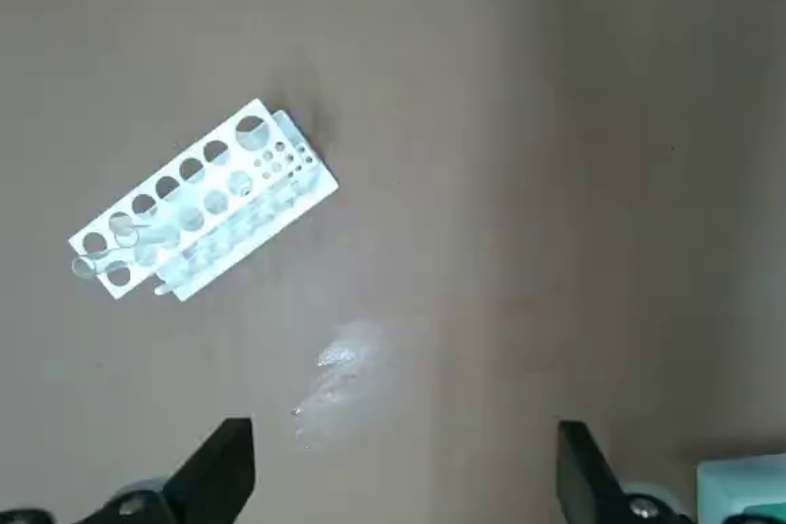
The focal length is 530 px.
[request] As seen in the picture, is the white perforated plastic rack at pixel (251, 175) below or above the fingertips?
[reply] above
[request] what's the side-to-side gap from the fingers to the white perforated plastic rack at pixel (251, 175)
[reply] left 16.3 cm
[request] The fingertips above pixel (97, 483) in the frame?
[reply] yes
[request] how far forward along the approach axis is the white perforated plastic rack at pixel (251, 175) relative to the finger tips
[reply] 32.7 cm
